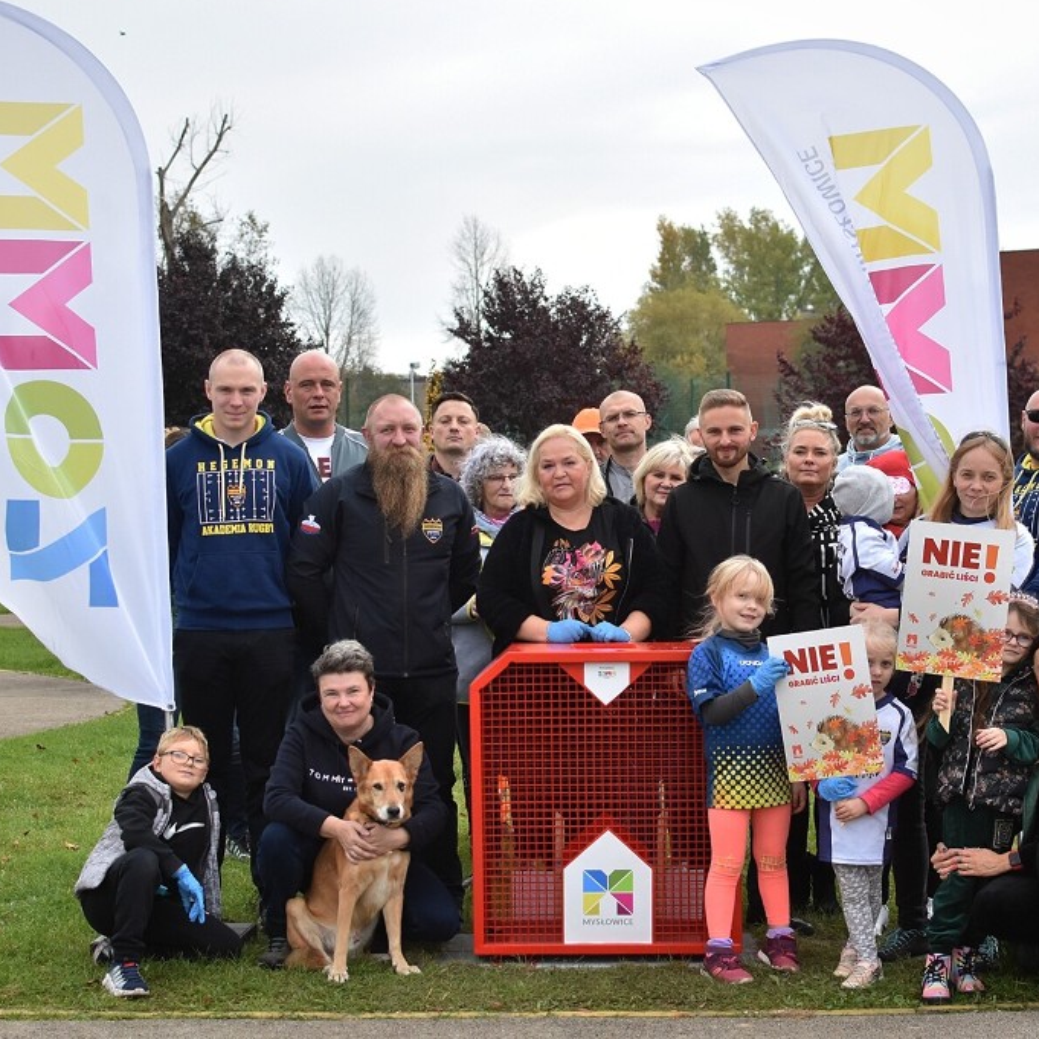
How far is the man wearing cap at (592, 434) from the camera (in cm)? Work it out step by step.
Opposite edges: (587, 407), (600, 461)
Real size ≈ 29.9 cm
Apparent size = √((600 - 587)² + (461 - 407)²) = 56 px
Focal length ≈ 1530 px
Distance from the camera = focal length · real size / apparent size = 1530 · 29.9 / 56 = 816.9 cm
